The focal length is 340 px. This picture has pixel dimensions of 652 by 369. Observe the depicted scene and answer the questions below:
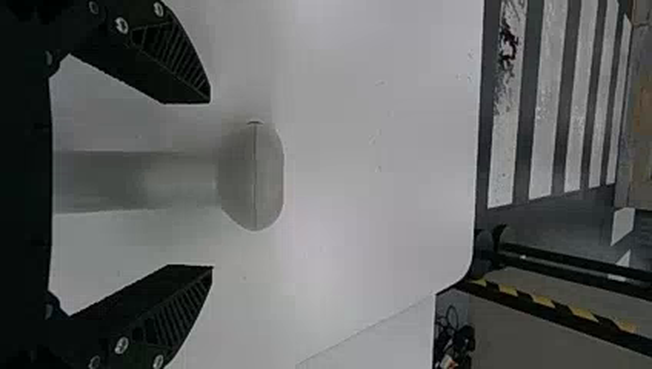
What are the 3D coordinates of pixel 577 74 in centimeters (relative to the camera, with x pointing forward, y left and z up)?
(325.2, -241.9, 106.8)

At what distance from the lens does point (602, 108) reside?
4.010 meters

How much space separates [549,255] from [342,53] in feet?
7.975

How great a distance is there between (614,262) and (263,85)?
7019 mm

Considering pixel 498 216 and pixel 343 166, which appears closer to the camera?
pixel 343 166

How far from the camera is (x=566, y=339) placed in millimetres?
1755

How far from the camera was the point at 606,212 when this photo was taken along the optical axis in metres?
4.716

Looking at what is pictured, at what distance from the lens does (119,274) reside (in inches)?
8.17

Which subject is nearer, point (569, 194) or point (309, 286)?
point (309, 286)

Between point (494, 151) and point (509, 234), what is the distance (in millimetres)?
702

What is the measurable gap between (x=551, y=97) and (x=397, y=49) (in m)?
3.112

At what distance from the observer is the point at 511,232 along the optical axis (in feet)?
8.223

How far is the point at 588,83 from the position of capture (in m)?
3.519

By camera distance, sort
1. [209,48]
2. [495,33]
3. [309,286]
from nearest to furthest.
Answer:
[209,48] < [309,286] < [495,33]

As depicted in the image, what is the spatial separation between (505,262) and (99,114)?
2.221 metres

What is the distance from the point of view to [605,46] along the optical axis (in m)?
3.818

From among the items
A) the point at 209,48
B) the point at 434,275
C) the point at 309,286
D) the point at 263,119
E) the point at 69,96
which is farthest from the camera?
the point at 434,275

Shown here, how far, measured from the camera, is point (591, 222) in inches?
162.37

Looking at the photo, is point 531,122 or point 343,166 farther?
point 531,122

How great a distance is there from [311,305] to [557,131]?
3.466m

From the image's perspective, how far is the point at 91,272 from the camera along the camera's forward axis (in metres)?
0.197

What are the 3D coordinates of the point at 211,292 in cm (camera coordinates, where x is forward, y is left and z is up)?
(24.9, 9.0, -8.2)

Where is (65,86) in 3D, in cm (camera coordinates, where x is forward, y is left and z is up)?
(18.2, 14.6, 5.3)
